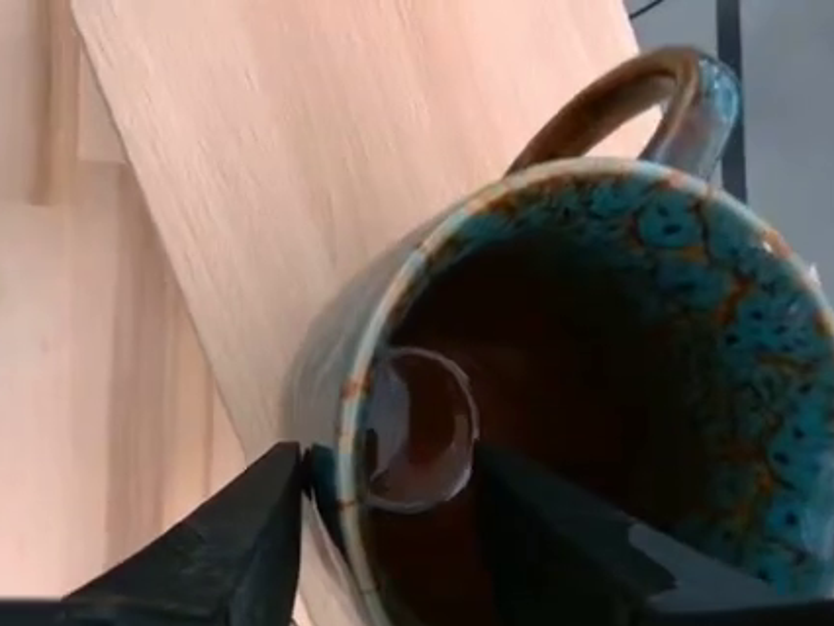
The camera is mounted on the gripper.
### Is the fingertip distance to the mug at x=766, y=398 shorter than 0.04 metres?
no

